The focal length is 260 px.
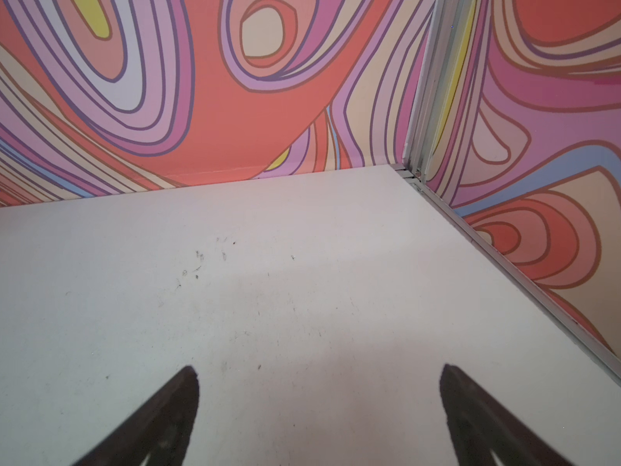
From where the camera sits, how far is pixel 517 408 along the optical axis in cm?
16.8

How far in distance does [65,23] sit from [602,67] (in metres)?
0.56

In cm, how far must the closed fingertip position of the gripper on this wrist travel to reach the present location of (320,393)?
9.9

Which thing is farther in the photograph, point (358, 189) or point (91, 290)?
point (358, 189)

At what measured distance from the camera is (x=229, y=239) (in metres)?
0.31

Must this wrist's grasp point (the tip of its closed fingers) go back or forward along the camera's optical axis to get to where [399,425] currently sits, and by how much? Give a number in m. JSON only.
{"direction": "forward", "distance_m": 0.069}

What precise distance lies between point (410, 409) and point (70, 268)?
33.8 cm

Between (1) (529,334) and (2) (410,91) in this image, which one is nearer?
(1) (529,334)

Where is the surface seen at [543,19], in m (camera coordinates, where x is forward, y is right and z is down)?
(0.262, 0.239, -0.205)

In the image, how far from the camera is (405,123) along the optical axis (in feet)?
1.48

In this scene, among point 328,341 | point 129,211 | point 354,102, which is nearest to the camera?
point 328,341

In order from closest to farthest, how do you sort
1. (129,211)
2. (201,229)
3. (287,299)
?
(287,299) → (201,229) → (129,211)

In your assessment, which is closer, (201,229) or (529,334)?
(529,334)

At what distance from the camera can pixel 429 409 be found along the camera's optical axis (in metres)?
0.17

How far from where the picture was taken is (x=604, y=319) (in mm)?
243

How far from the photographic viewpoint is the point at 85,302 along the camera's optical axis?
0.24 metres

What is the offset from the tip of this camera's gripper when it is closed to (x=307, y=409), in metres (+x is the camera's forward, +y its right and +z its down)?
(0.077, -0.002, 0.058)

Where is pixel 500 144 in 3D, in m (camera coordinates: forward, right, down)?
(0.328, 0.243, -0.106)

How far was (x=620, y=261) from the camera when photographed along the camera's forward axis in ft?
0.74

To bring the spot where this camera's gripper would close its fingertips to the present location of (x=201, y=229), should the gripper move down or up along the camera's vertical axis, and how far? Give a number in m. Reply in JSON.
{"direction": "up", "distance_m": 0.054}

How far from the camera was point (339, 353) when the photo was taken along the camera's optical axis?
0.654ft

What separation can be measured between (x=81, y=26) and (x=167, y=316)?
0.34m

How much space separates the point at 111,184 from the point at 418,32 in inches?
20.18

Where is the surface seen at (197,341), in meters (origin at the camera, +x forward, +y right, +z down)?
(0.209, -0.089, 0.081)

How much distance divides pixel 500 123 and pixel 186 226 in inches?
16.21

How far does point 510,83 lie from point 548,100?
0.05 m

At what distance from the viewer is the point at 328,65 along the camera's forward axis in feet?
1.25
